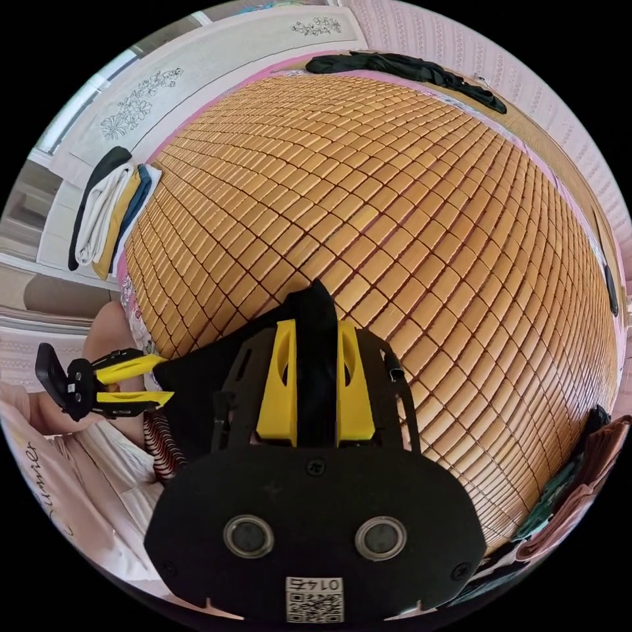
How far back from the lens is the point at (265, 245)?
0.257 m
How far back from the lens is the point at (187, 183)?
0.350 m
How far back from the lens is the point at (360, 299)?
0.224 m
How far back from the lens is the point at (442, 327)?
0.200 m
